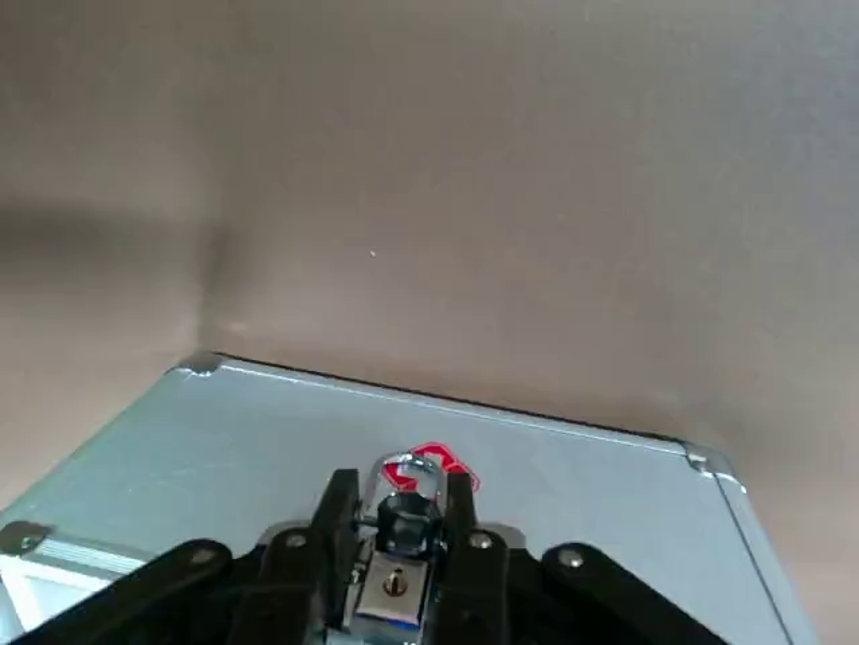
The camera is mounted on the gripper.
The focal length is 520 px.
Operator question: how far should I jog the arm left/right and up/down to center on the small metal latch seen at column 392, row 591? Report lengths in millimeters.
left: 1 millimetre, then down: 8 millimetres
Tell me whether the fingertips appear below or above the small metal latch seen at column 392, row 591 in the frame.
above
